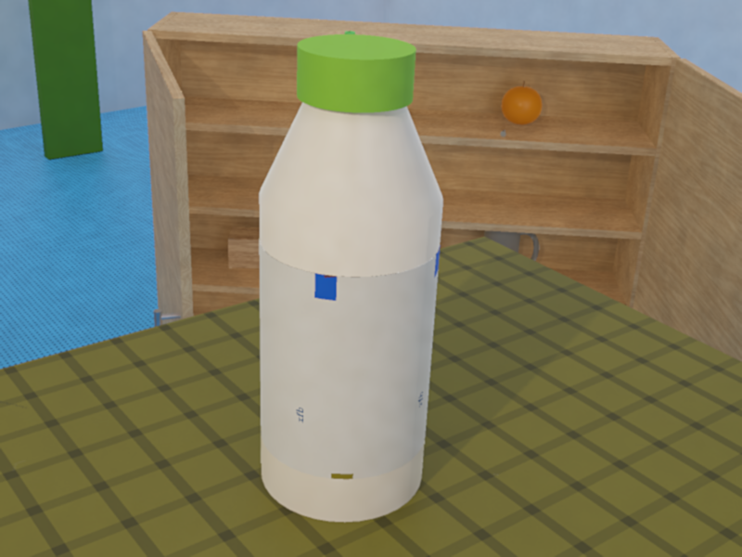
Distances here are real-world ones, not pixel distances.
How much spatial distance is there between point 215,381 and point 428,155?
1449 mm

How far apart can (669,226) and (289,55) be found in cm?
70.3

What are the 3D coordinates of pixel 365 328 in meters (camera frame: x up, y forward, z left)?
(-0.013, 0.253, 0.001)

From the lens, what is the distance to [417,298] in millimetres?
258

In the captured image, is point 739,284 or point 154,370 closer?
point 154,370

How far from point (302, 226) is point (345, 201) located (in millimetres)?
13

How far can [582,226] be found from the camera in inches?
64.93

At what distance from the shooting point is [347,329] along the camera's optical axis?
253 millimetres

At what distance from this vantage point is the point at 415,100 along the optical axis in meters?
1.721

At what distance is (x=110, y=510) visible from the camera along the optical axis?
11.02 inches

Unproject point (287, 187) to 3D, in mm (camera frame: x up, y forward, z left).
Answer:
(23, 247, 21)

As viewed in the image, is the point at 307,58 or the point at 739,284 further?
the point at 739,284

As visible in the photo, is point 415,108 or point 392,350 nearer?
point 392,350

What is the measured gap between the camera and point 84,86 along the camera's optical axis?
3195 mm

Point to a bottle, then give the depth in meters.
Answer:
(348, 286), 0.247 meters

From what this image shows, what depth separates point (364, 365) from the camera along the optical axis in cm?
25.8

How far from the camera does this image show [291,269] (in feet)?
0.822
